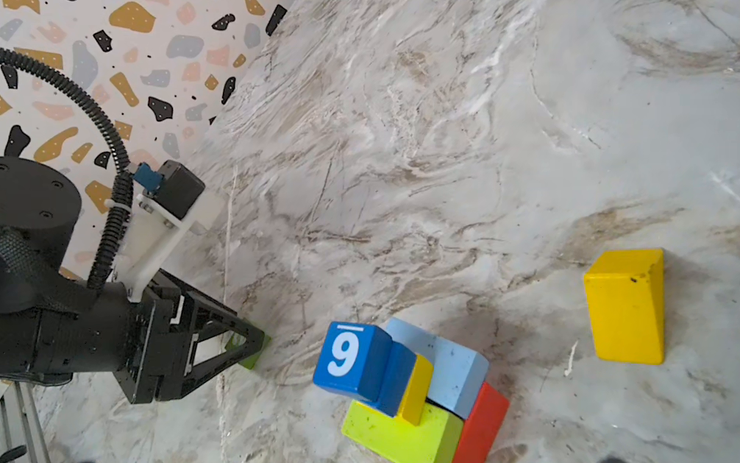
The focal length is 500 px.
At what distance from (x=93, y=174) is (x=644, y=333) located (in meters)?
0.739

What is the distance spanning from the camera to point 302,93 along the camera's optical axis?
0.605 metres

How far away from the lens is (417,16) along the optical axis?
1.747 feet

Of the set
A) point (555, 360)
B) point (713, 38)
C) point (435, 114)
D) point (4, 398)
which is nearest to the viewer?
point (555, 360)

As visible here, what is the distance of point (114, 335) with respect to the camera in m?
0.322

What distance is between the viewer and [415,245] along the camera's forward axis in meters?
0.368

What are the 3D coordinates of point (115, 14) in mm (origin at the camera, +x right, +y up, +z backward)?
(-373, 297, -693)

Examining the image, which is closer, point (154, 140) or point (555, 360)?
point (555, 360)

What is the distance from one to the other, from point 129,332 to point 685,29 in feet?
1.340

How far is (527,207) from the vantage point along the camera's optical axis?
32.6 centimetres

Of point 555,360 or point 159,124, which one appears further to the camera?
point 159,124

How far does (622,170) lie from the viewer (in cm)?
30.0

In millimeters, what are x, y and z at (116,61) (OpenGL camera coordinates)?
(-378, 237, -708)

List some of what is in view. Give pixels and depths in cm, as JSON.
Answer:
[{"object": "yellow block", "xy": [626, 305], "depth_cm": 24.2}]

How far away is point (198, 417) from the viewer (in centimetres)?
41.8

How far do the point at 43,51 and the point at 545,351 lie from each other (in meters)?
0.723

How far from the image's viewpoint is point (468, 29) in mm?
462

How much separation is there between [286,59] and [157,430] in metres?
0.471
